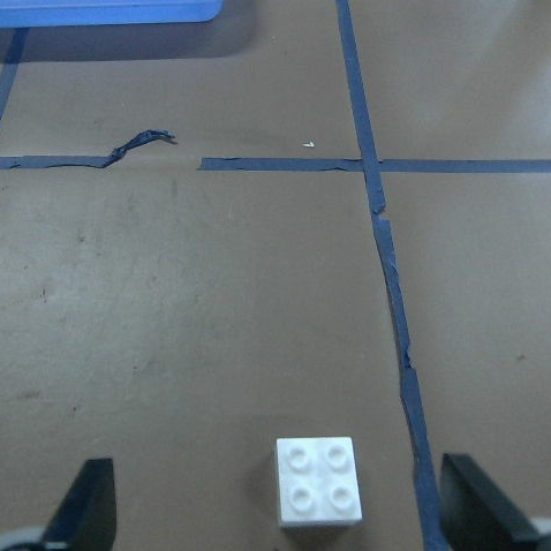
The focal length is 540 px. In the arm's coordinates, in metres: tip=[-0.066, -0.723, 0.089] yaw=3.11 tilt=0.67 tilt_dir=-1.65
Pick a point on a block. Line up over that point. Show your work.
Block: at (316, 467)
Where the gripper would land: (258, 512)
Error right in the picture ≈ 0.023 m
Error up in the picture ≈ 0.014 m
Picture right, in the arm's axes = (cos(yaw), sin(yaw)) = (cos(3.11), sin(3.11)) = (-1.000, 0.032)
Picture up, in the arm's axes = (-sin(yaw), cos(yaw)) = (-0.032, -1.000)
Move = error right × picture right + error up × picture up = 0.023 × (-1.000, 0.032) + 0.014 × (-0.032, -1.000) = (-0.023, -0.013) m
Target = tip + move = (-0.066, -0.723) + (-0.023, -0.013) = (-0.089, -0.736) m
Distance to move = √((-0.023)² + (-0.013)²) = 0.026 m
Already lined up (within 0.02 m)? 0.026 ≥ 0.02, so no
